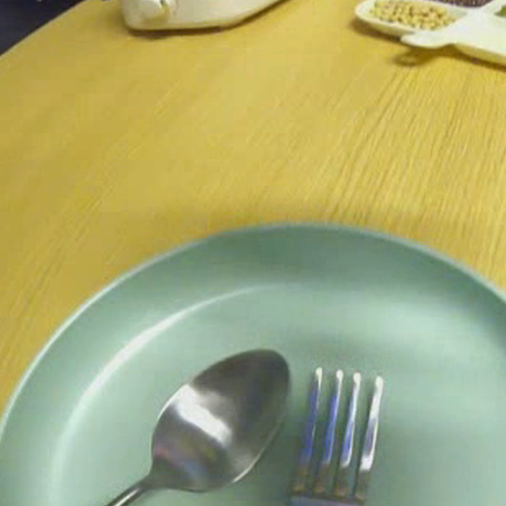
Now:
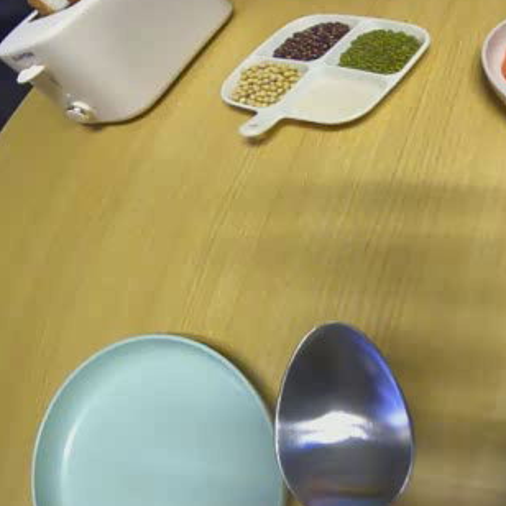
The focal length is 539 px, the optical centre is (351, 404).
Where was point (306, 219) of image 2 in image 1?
[505, 143]
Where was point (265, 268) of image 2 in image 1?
[460, 185]
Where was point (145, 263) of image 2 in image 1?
[247, 160]
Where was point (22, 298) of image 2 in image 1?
[13, 201]
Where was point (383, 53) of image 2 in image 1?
out of view
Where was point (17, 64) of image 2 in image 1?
out of view
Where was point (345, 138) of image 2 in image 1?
out of view
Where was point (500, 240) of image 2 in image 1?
out of view
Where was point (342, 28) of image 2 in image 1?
out of view
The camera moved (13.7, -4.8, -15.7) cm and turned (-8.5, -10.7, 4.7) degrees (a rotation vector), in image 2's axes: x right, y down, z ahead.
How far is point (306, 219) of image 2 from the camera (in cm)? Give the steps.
In image 1: (505, 143)
Lens distortion: too large to triangulate
Depth by eye ≈ 35.3 cm
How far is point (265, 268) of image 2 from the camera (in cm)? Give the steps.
In image 1: (460, 185)
Lens distortion: too large to triangulate
Depth by eye ≈ 35.2 cm
